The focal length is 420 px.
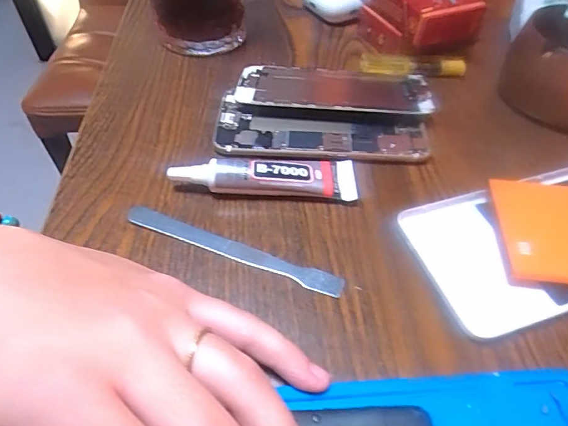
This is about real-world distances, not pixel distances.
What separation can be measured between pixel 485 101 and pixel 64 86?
3.012 feet

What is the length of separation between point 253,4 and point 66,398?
0.391 metres

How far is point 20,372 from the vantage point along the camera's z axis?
120 mm

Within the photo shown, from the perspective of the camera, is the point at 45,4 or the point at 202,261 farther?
the point at 45,4

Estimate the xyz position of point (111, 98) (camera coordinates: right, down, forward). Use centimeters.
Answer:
(-12.5, -8.3, 30.6)

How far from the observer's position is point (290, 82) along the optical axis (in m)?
0.317

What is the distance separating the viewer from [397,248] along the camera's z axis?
0.716ft

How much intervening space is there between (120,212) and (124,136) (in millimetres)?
68

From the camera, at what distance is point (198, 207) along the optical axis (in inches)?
9.35

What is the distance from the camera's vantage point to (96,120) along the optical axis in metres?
0.286

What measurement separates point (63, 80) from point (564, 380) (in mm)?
1045

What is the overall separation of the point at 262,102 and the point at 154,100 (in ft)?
0.270

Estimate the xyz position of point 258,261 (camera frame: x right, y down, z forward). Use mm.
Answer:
(-13, 25, 213)

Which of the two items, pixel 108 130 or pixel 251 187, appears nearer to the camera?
pixel 251 187

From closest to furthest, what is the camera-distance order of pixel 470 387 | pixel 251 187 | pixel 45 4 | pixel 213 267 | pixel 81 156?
pixel 470 387 < pixel 213 267 < pixel 251 187 < pixel 81 156 < pixel 45 4

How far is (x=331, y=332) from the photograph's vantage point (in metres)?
0.190

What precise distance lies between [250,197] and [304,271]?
0.187 feet

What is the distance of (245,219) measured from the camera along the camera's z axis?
0.761 feet

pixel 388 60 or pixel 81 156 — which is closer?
pixel 81 156

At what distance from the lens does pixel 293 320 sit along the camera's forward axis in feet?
0.634

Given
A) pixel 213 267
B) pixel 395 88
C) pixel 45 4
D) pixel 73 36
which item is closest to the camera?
pixel 213 267

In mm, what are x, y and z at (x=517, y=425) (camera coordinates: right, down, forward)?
(92, 84, 165)

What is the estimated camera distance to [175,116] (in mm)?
292
